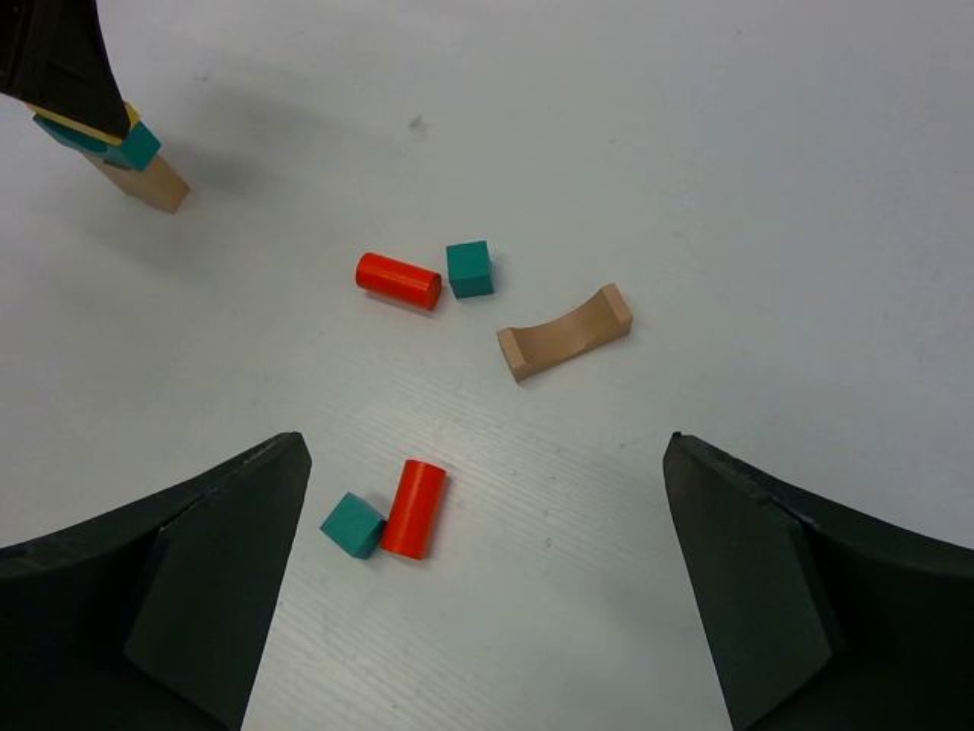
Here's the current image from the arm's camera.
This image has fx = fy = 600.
The vertical direction in the picture that takes the small teal block at pixel column 356, row 526 to the teal cube at pixel column 467, row 259 is up.
Looking at the image, the small teal block at pixel column 356, row 526 is positioned relative to the red cylinder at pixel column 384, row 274 in this vertical direction: down.
